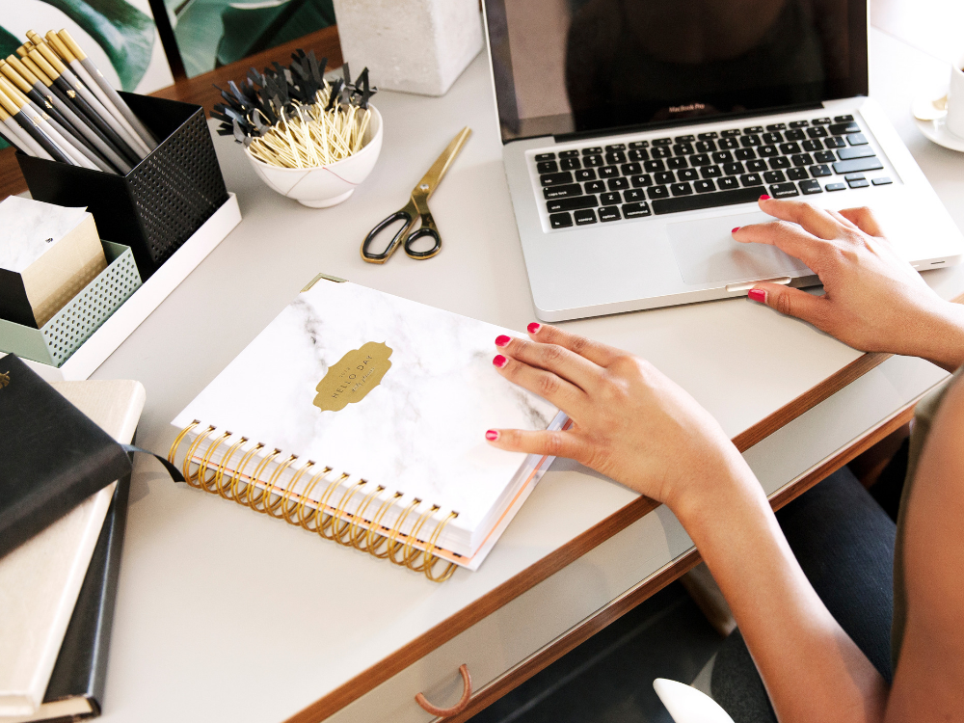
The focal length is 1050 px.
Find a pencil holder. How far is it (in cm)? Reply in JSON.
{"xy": [146, 187], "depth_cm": 79.3}
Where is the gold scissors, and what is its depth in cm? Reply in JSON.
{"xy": [416, 210], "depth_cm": 88.2}
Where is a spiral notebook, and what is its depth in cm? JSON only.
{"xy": [369, 427], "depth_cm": 69.1}
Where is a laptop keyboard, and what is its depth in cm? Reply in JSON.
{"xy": [706, 170], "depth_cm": 86.0}
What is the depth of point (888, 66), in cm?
99.9
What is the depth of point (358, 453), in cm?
67.8
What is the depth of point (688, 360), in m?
0.752
